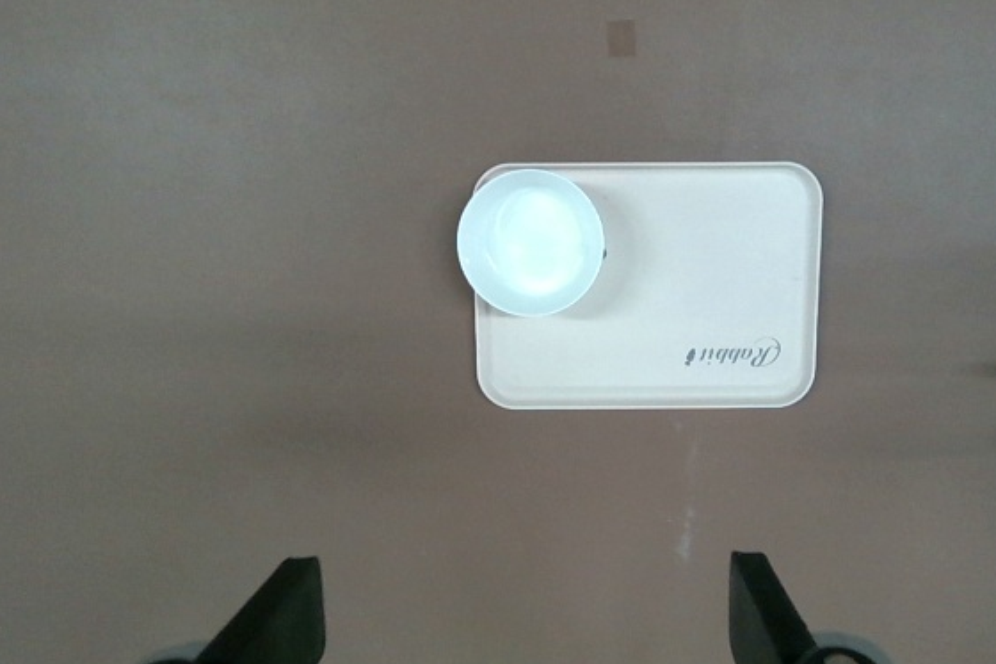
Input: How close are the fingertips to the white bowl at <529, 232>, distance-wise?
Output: 0.445 metres.
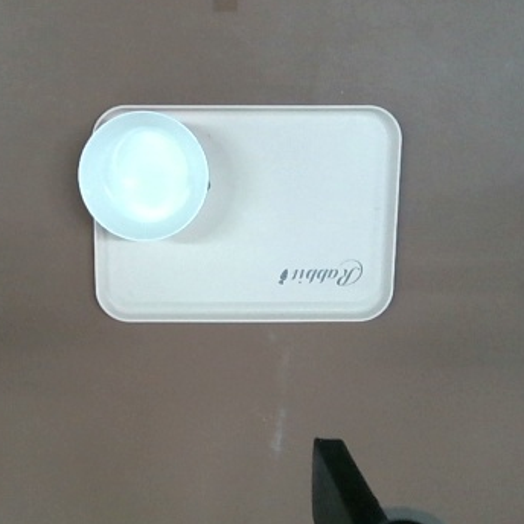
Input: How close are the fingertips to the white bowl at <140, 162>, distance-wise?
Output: 0.427 metres.
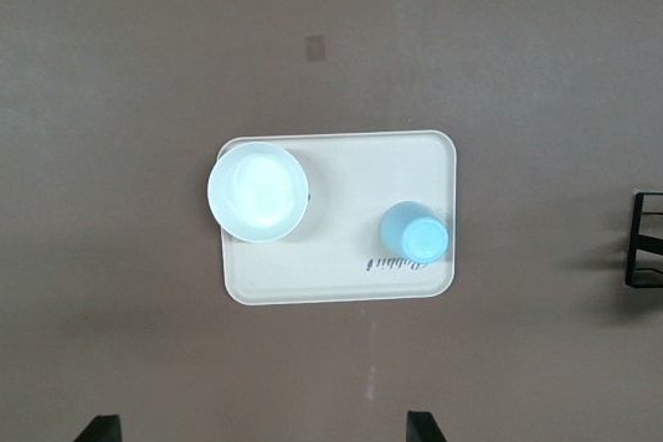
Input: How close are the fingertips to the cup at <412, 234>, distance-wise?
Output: 0.417 metres.
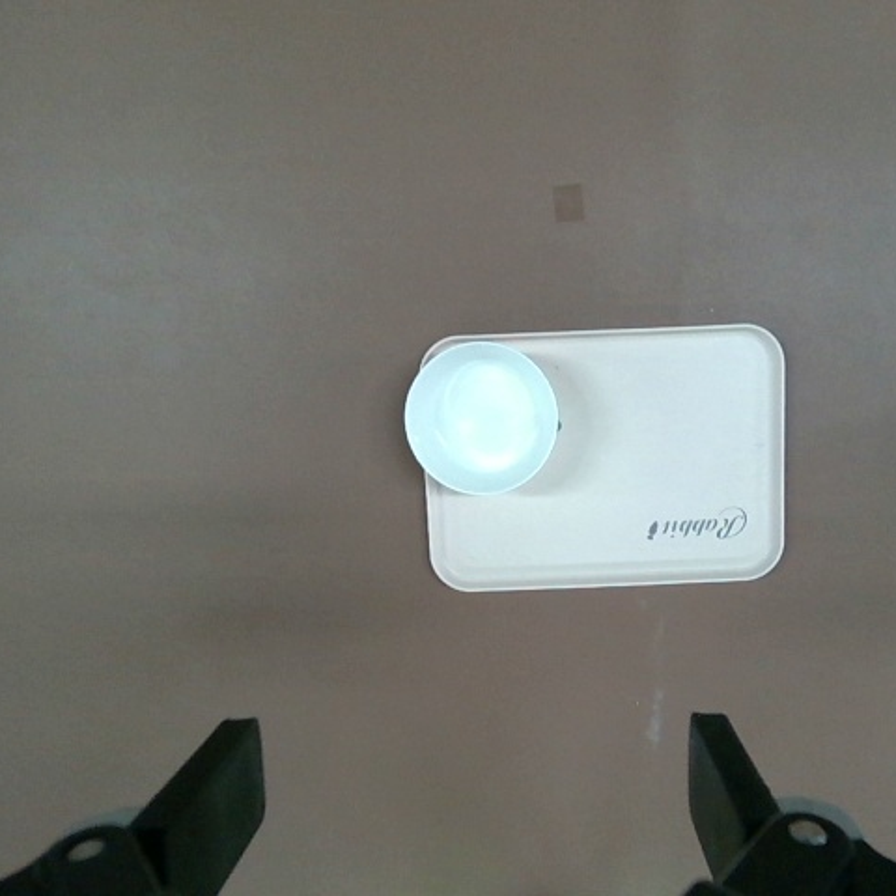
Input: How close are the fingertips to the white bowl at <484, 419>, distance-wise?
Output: 0.442 metres.
